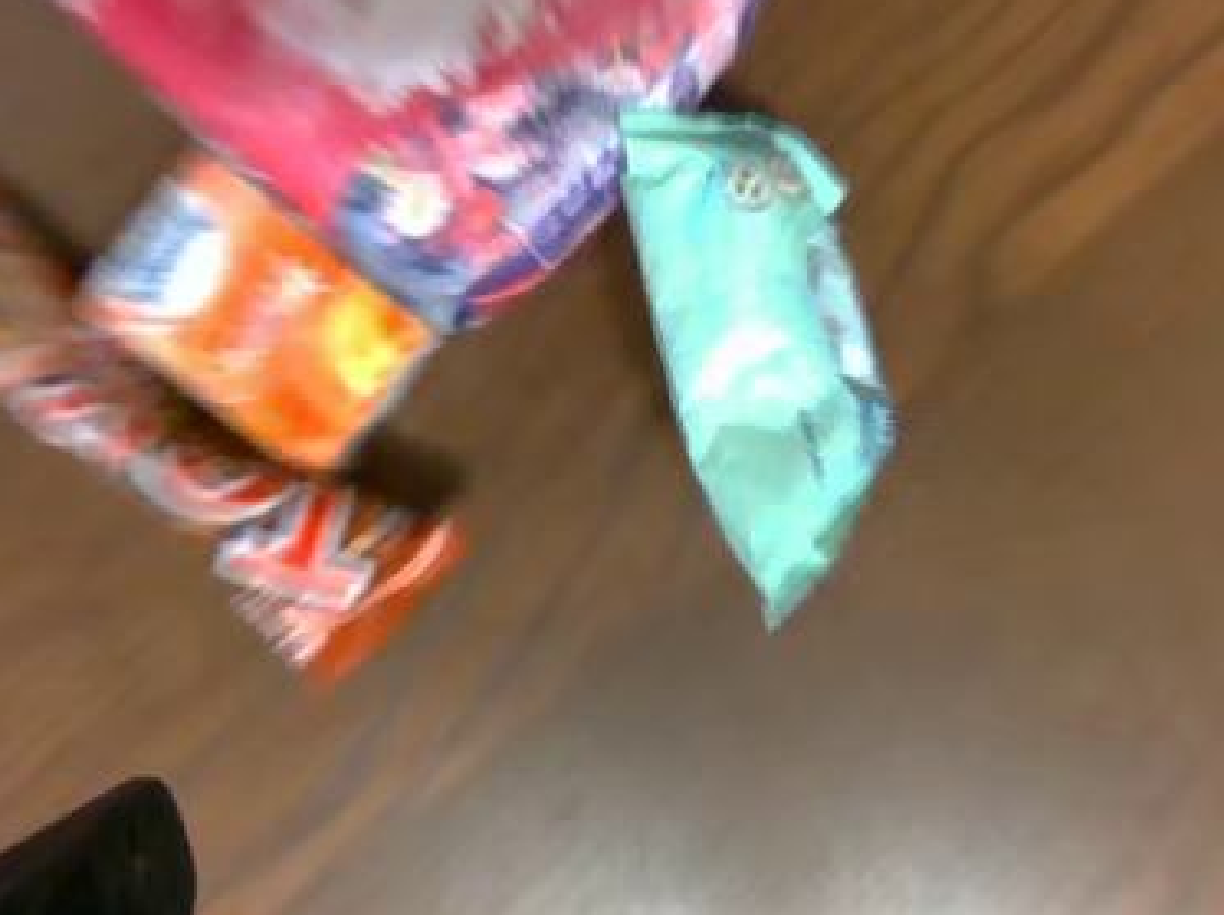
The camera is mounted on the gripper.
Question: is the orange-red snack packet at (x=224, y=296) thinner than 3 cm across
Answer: No

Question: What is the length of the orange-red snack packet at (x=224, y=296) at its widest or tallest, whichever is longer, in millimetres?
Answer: About 87 mm

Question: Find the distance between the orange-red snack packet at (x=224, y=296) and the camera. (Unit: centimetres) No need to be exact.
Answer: About 28 cm

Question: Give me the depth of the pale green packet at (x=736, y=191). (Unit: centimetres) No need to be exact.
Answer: About 27 cm

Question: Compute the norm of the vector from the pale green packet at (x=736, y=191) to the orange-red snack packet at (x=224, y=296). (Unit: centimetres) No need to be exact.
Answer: About 14 cm

